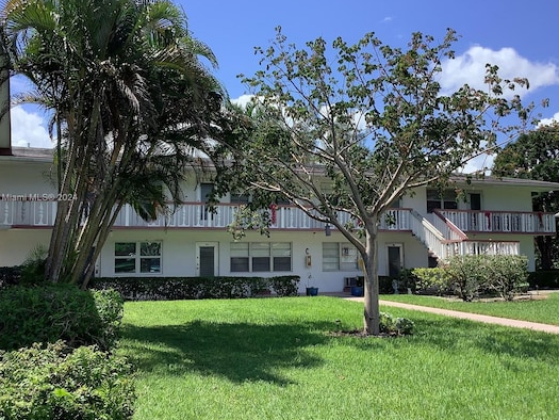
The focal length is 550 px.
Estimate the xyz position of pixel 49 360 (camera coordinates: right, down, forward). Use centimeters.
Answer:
(-192, 126, 464)

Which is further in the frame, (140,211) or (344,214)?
(344,214)

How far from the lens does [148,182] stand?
478 inches

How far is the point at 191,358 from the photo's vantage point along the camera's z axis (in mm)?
9383

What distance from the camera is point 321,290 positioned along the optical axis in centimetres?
2533

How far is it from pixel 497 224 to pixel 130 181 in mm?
20204

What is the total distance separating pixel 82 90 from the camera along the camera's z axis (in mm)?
10698

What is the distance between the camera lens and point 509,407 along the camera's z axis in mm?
6487

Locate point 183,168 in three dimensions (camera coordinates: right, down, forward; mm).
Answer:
(-2389, -1024, 13751)

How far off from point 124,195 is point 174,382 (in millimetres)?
5815

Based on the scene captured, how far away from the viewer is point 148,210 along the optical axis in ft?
53.0

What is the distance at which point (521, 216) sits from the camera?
2727 cm

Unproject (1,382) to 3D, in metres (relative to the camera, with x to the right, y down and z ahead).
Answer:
(-2.12, 1.31, 4.25)

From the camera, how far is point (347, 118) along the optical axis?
39.8ft

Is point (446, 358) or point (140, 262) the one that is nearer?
point (446, 358)

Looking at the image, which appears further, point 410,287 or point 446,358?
point 410,287

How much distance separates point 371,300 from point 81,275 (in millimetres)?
6270

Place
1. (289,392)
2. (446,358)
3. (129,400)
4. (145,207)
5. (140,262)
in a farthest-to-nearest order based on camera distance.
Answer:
(140,262)
(145,207)
(446,358)
(289,392)
(129,400)

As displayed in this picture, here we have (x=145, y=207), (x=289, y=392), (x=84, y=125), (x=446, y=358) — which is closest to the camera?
(x=289, y=392)

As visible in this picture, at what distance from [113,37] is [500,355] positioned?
30.5 ft

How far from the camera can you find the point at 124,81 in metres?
10.5

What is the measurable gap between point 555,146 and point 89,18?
40968mm

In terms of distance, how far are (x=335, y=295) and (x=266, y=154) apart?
1242 cm
